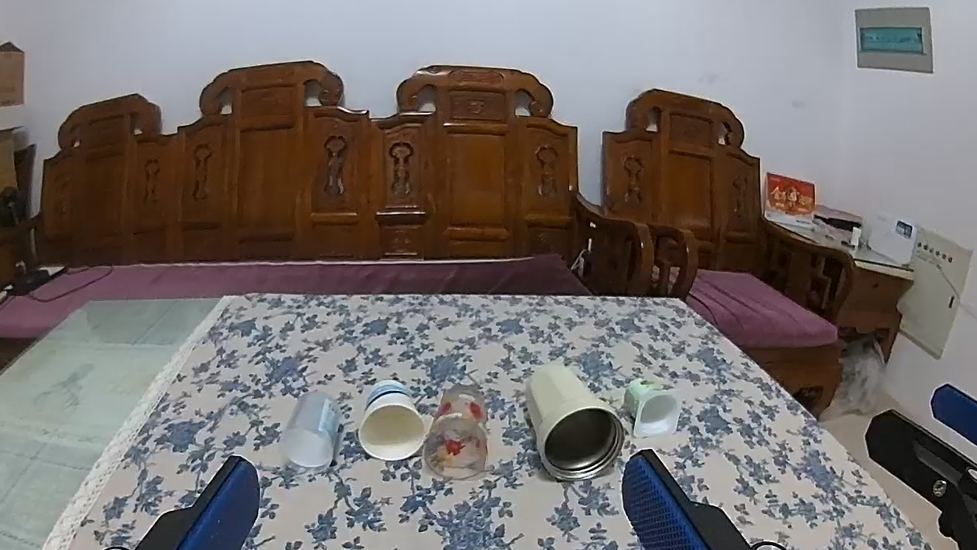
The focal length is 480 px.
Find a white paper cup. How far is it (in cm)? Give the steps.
Pixel: (393, 428)
Opposite edges: (364, 414), (426, 429)
Size in pixels = √((426 − 364)² + (429 − 414)²) = 64 px
Physical size ≈ 6.8 cm
Distance from the camera = focal length × physical size ÷ size in pixels = 480 × 6.8 ÷ 64 = 51.0 cm
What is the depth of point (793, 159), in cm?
156.5
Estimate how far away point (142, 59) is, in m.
1.355
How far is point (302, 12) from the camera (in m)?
1.358
